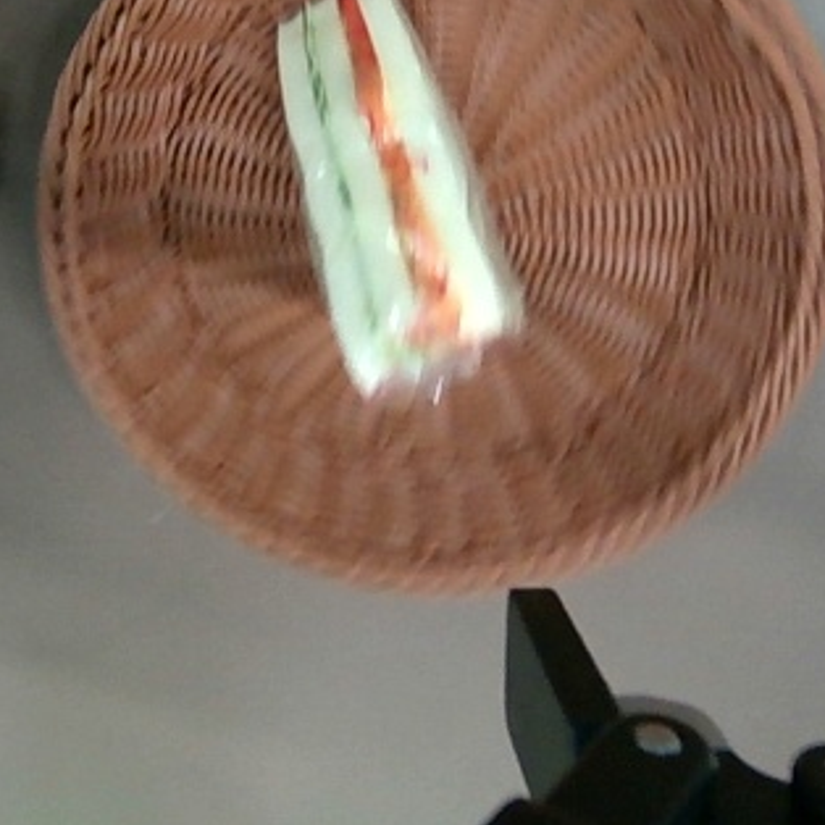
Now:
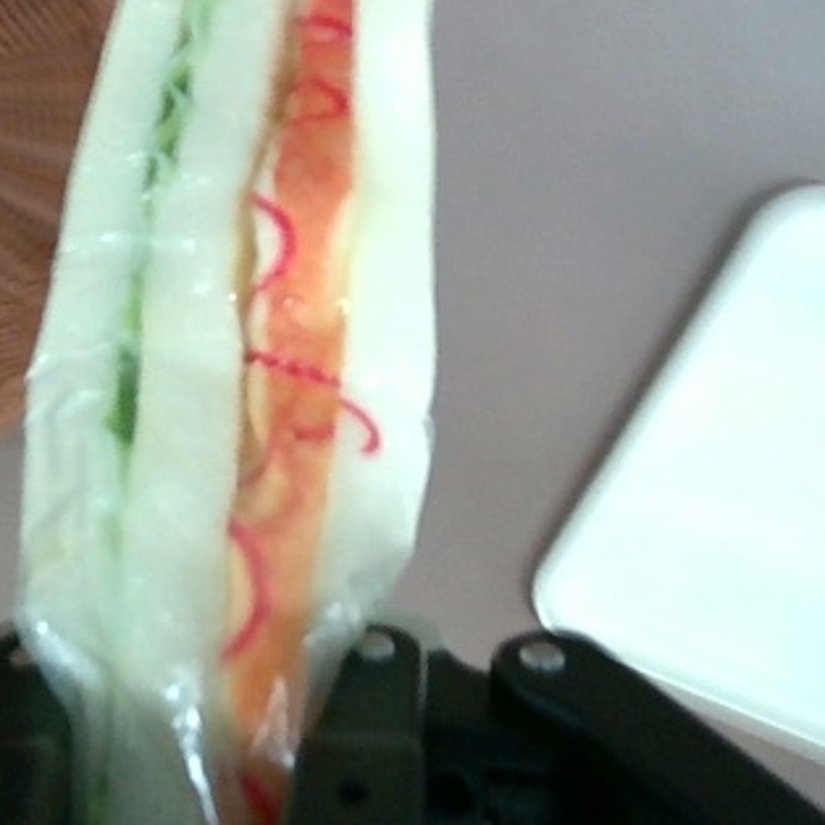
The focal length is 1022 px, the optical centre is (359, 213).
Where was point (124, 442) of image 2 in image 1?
moved
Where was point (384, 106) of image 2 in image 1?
moved
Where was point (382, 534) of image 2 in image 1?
moved
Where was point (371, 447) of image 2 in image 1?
moved
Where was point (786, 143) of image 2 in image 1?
out of view
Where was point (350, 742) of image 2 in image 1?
on the gripper
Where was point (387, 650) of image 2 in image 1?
on the gripper
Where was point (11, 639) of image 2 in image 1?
on the gripper
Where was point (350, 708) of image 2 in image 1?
on the gripper
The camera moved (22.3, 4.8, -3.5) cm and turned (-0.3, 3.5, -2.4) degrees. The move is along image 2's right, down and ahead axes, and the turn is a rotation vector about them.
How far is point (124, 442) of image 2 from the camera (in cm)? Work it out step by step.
In image 1: it moved, so can't triangulate
Estimated depth ≈ 12.1 cm
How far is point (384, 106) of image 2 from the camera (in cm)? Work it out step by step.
In image 1: it moved, so can't triangulate
Estimated depth ≈ 14.4 cm
